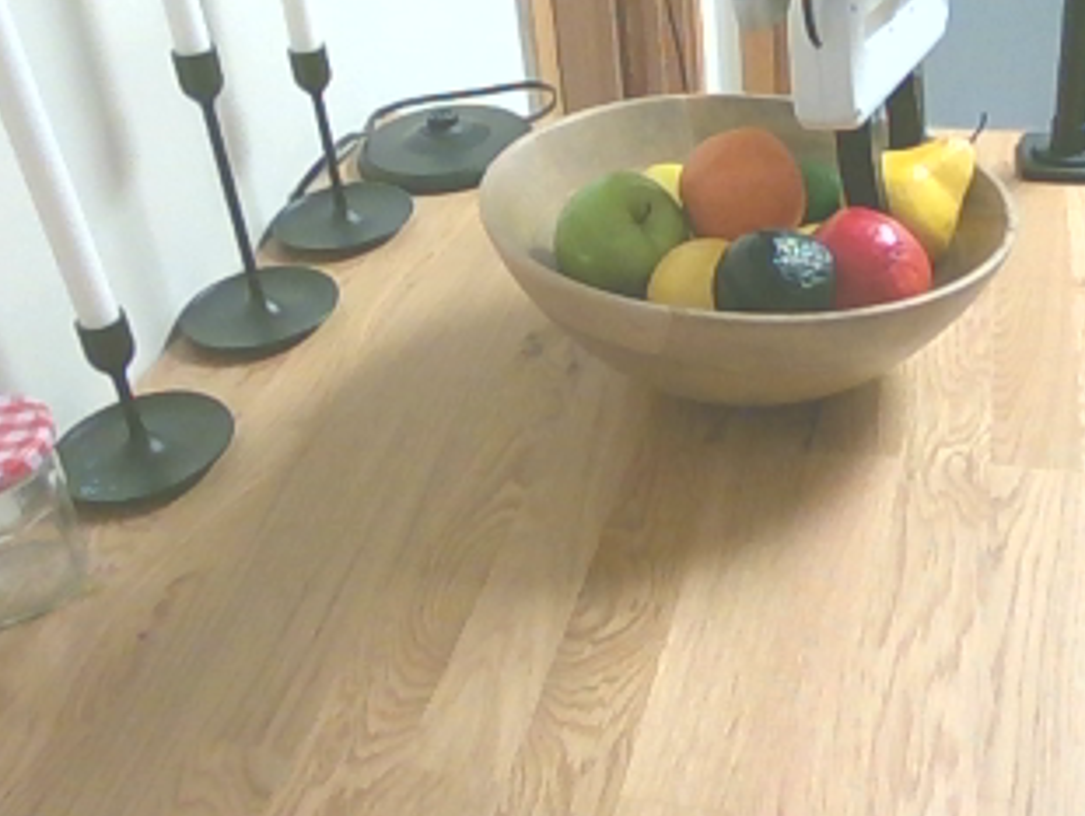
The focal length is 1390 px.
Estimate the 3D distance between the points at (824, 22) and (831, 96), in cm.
3.8
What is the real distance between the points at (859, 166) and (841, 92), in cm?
7.1
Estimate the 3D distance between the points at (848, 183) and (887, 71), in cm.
6.7
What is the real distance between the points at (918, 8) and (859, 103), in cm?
12.5
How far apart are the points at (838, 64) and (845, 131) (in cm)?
6.1
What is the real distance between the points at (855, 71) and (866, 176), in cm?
8.0
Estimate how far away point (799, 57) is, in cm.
72.6
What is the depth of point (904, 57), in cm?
80.1
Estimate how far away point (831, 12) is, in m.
0.714
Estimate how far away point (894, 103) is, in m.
0.864
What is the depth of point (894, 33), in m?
0.783
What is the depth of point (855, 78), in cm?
72.5
